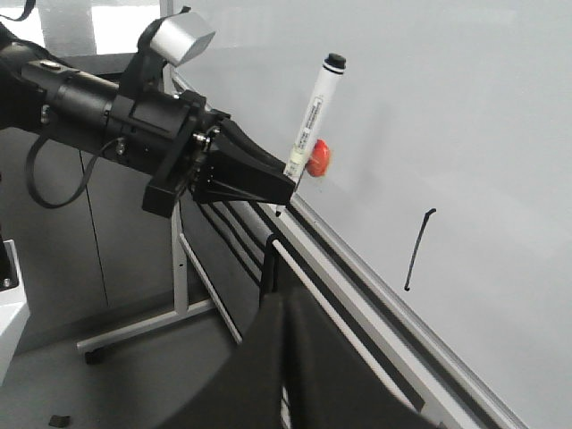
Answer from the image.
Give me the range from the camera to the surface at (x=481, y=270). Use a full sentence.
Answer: In camera coordinates, the surface at (x=481, y=270) has a depth of 32.6 centimeters.
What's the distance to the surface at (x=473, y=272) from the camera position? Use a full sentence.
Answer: Along the camera's viewing axis, the surface at (x=473, y=272) is 33.3 centimeters out.
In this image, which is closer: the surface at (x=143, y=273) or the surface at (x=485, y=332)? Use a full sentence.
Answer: In this photo, of the surface at (x=143, y=273) and the surface at (x=485, y=332), the one closer to the camera is the surface at (x=485, y=332).
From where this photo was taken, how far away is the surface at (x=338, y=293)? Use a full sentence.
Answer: The camera's distance to the surface at (x=338, y=293) comes out to 49.2 centimeters.
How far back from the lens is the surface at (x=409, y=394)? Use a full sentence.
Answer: Looking through the camera, the surface at (x=409, y=394) is about 43.7 centimeters away.
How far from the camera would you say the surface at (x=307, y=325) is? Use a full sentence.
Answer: From where the picture was taken, the surface at (x=307, y=325) is about 9.1 centimeters away.
